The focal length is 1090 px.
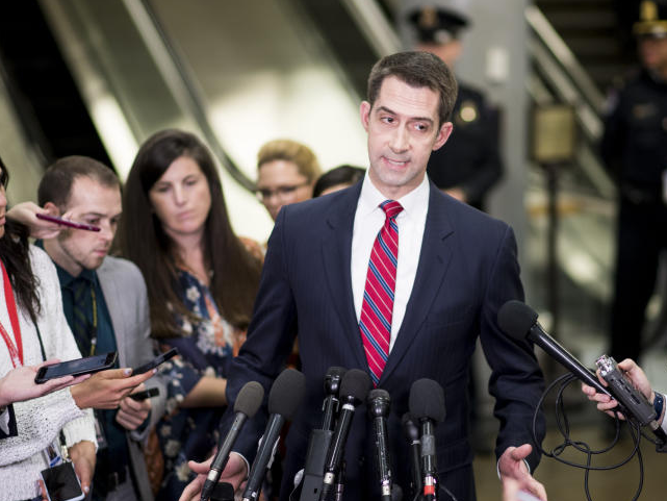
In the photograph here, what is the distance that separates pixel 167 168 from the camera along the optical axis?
3608 mm

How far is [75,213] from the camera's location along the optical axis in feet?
11.1

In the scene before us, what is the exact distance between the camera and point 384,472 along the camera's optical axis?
80.6 inches

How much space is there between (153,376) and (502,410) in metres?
1.24

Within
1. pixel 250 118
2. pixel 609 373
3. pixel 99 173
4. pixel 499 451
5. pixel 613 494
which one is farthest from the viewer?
pixel 250 118

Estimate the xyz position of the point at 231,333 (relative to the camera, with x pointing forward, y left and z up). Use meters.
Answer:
(3.61, 0.33, -0.27)

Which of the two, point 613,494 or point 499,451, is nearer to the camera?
point 499,451

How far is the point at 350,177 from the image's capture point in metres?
3.78

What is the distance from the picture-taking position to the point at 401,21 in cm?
756

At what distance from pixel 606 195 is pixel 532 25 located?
6.81 feet

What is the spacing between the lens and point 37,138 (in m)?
7.86

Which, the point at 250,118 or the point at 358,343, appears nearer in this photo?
the point at 358,343

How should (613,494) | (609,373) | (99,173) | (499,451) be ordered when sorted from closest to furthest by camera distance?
(609,373) → (499,451) → (99,173) → (613,494)

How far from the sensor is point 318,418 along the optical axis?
2712mm

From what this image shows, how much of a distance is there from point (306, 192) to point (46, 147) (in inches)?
168

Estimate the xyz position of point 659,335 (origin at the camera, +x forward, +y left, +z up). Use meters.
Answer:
(7.17, -2.18, -0.57)

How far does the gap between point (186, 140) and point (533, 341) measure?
1.72 m

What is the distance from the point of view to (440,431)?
2.64 meters

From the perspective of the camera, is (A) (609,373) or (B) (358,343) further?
(B) (358,343)

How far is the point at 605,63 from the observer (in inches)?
426

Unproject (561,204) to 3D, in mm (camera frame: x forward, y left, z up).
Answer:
(9092, -1927, 387)

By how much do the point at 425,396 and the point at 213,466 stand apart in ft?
1.42

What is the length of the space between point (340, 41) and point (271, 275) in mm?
7074
